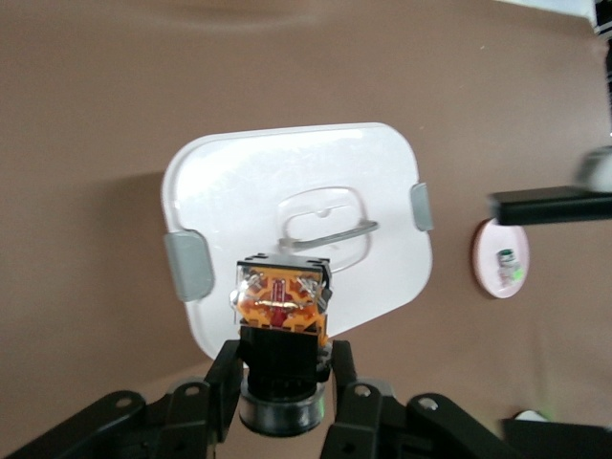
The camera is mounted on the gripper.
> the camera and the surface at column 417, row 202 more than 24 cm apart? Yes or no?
Yes
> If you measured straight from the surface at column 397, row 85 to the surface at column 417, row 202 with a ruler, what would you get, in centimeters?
31.5 cm
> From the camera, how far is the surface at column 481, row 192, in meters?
0.816 m
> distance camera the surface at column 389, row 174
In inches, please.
18.6 in
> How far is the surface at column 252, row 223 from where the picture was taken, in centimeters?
37.7 cm
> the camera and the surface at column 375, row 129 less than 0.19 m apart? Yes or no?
No
